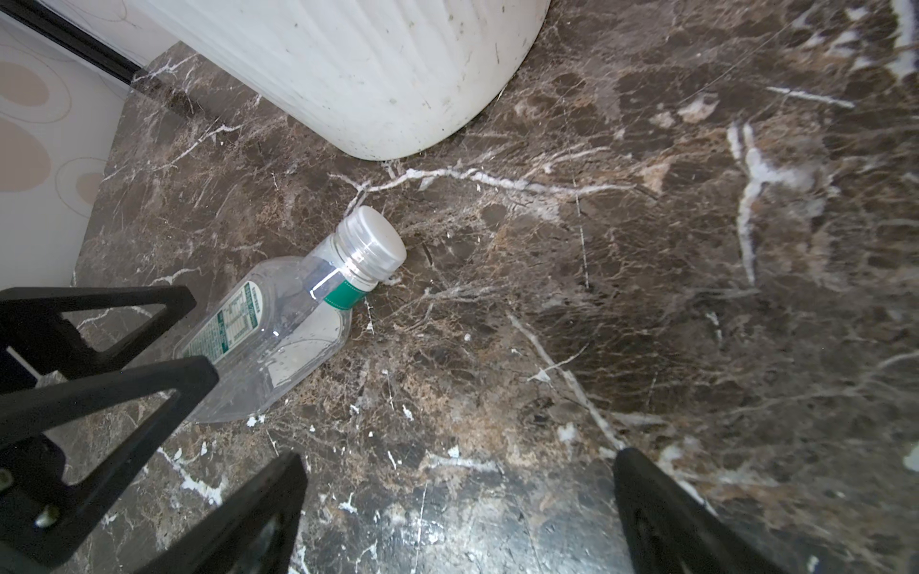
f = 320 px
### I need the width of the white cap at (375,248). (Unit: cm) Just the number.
4

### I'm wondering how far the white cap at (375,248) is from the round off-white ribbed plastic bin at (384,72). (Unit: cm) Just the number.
8

